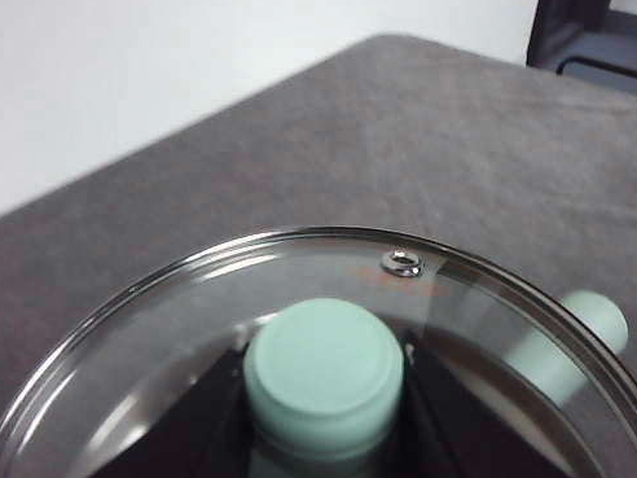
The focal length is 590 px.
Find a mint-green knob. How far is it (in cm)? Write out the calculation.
Pixel: (324, 363)
Edge pixels: (323, 298), (323, 460)
Size in pixels = 460 - 298 = 162 px
True size ~ 3.1 cm
Depth = focal length * true size / size in pixels = 590 * 3.1 / 162 = 11.3 cm
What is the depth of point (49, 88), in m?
0.490
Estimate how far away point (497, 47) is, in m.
1.217
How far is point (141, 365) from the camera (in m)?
0.167
